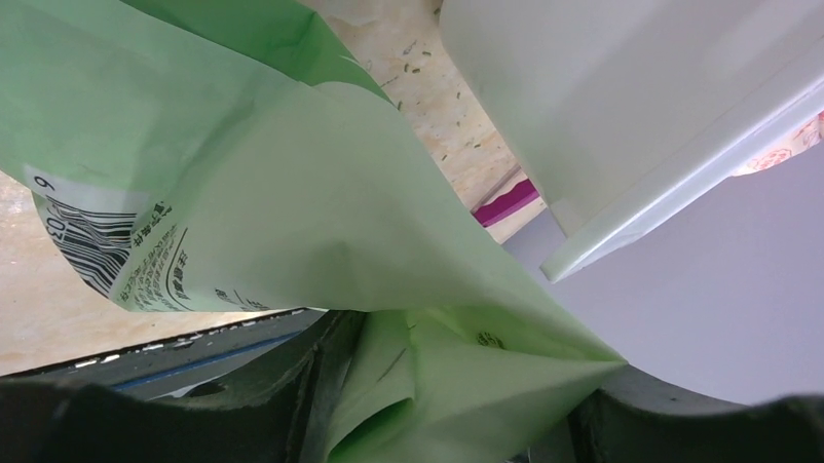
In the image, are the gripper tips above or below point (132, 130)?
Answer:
Below.
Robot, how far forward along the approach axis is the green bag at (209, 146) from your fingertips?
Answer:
30mm.
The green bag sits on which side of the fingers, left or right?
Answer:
Left.
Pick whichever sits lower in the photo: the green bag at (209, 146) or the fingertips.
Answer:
The fingertips.
